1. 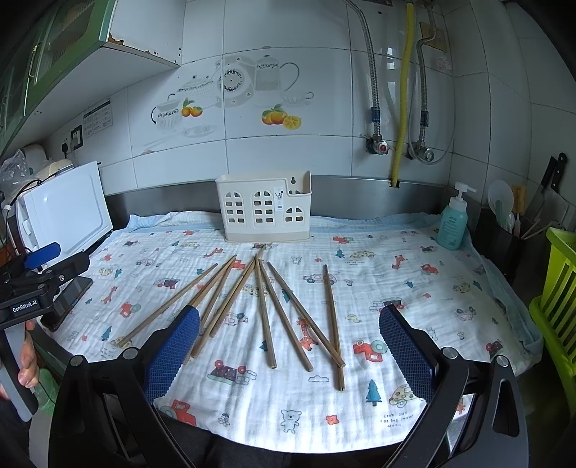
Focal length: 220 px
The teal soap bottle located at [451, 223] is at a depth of 41 cm.
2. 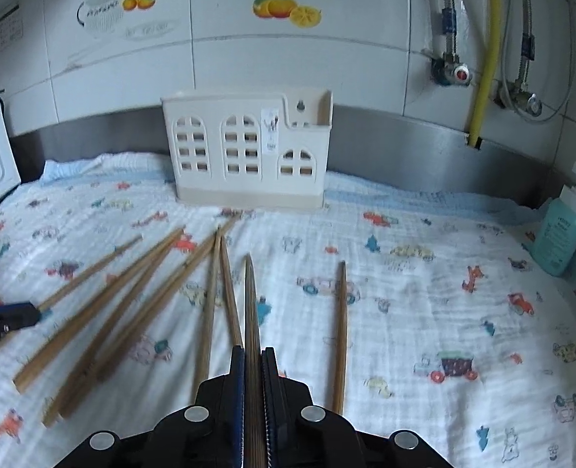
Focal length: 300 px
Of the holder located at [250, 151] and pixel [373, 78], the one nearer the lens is the holder located at [250, 151].
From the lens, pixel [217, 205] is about 38 cm away.
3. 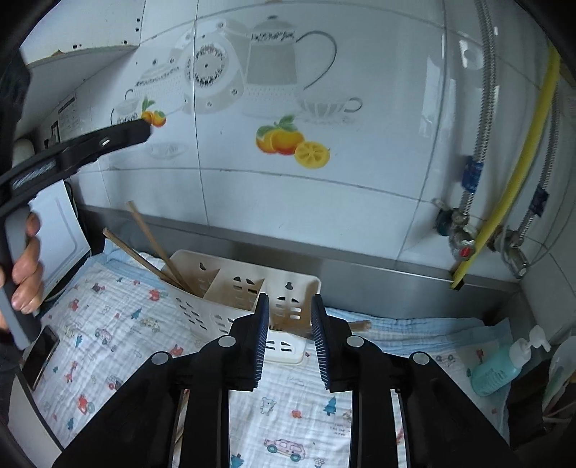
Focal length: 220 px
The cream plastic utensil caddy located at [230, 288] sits 30 cm from the camera.
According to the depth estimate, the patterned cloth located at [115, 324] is 32 cm from the camera.
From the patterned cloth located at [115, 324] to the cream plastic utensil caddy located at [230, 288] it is 27 cm.
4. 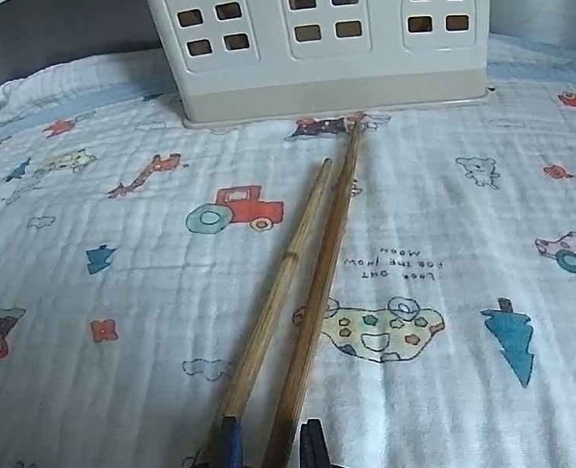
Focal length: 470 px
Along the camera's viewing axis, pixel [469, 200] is 20 cm out.
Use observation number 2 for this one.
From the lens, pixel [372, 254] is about 31 cm away.
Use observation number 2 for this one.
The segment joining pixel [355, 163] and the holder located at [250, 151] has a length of 20 cm.
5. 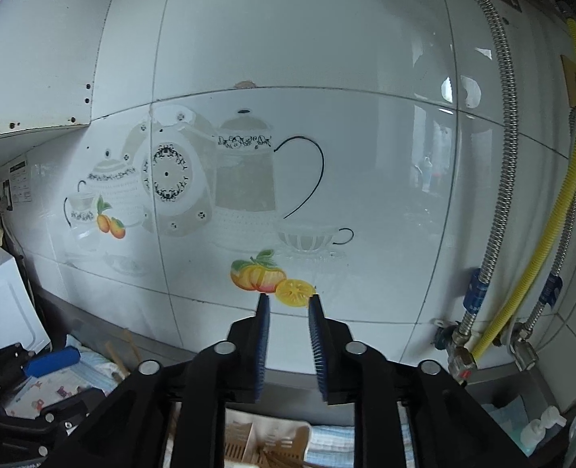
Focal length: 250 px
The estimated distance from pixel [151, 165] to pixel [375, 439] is 31 cm.
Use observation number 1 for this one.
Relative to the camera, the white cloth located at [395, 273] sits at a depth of 37 cm.
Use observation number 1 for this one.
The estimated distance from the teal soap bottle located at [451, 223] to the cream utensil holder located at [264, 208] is 43 cm.
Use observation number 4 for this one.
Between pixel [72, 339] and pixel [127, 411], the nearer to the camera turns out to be pixel [127, 411].
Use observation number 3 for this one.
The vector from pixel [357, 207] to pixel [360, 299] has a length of 16 cm.
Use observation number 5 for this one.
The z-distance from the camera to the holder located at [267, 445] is 25 cm.
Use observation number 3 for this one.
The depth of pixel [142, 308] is 35 cm.
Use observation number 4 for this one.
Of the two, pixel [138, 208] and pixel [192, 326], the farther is pixel [138, 208].
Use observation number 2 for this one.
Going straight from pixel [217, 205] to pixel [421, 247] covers 25 cm.
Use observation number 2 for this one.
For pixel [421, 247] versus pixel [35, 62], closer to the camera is pixel [421, 247].
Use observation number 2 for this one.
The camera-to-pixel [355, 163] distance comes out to 46 cm.
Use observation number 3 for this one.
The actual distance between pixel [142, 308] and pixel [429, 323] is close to 56 cm.
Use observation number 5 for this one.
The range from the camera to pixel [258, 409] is 34 cm.
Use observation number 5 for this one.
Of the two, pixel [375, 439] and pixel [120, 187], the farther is pixel [120, 187].
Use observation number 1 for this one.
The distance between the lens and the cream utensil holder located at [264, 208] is 45 cm.
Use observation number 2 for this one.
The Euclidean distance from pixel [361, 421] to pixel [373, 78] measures 44 cm.
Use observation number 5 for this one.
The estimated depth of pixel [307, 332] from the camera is 30 cm.
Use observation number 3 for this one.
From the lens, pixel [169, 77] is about 23 cm away.
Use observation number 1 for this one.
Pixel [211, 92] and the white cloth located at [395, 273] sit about 61 cm from each other.
